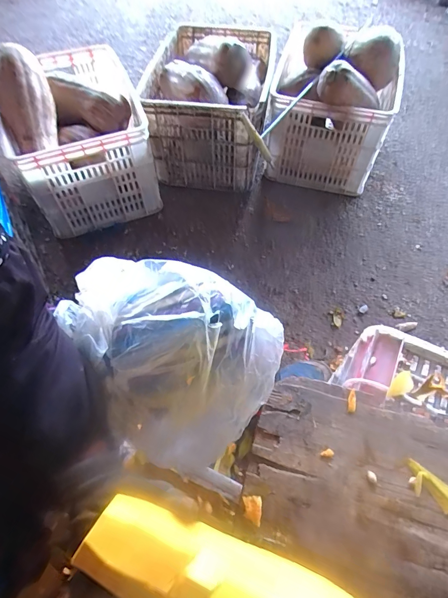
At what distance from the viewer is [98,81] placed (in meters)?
1.150

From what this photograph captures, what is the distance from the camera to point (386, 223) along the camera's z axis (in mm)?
1140

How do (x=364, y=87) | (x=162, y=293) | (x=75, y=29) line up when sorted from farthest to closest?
(x=75, y=29) > (x=364, y=87) > (x=162, y=293)

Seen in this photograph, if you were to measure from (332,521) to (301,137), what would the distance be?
967mm

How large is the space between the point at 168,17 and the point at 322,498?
2.191 meters

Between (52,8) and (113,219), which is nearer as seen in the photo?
(113,219)

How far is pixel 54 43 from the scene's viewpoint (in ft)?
5.724

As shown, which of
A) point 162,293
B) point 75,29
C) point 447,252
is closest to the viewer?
point 162,293

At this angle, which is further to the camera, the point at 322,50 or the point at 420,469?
the point at 322,50

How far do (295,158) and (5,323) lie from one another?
39.48 inches

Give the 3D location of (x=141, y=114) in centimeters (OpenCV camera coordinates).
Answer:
(-21.2, -47.7, 92.5)

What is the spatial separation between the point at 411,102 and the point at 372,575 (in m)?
1.721

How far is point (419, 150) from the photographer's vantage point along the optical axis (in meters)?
1.339

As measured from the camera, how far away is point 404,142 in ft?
4.420

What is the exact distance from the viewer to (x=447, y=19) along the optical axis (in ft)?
6.953

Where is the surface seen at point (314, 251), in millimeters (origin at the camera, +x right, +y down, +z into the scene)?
(264, -140, 1048)

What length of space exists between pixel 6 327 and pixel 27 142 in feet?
2.636

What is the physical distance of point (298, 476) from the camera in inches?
16.41

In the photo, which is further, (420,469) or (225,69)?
(225,69)

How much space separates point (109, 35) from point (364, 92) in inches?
55.46

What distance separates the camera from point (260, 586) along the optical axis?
0.912ft

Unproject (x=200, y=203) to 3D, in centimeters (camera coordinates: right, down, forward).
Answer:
(-7.6, -31.1, 116.4)

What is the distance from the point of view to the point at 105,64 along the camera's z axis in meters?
1.114
